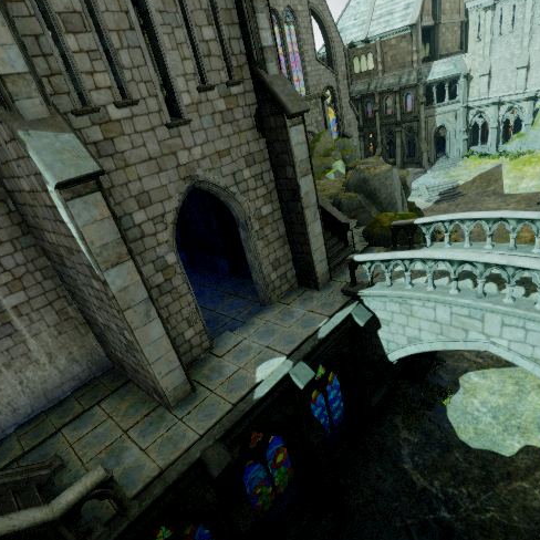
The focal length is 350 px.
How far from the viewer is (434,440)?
1297 cm

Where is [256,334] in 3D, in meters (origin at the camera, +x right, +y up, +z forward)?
(-0.44, -2.16, 11.60)

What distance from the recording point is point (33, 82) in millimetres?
6970

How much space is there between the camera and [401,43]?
132 feet

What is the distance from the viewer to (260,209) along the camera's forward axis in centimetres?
1203

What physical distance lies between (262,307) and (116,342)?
5146mm

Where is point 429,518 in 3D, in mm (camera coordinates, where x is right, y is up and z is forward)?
(5323, -8279, 11053)

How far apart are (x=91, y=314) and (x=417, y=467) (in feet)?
39.6

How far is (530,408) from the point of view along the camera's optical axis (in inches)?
515

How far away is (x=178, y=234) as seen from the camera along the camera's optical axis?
18.3 metres

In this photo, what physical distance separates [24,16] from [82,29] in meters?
1.01

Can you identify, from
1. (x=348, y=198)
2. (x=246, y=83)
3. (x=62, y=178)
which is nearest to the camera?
(x=62, y=178)

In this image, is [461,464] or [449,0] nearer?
[461,464]

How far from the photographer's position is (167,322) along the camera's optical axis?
10139 millimetres

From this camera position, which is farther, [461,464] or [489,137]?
[489,137]

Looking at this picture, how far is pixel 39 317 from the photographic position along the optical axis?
10477mm

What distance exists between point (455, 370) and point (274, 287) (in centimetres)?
975

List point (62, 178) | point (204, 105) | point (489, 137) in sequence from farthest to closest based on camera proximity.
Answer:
point (489, 137), point (204, 105), point (62, 178)

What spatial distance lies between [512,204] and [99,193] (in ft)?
110

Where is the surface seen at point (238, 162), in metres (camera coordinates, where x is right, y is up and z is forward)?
(-0.94, 3.26, 11.11)

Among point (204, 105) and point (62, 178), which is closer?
point (62, 178)

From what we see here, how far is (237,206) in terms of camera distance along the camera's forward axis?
11457mm

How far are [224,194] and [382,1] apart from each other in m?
43.8
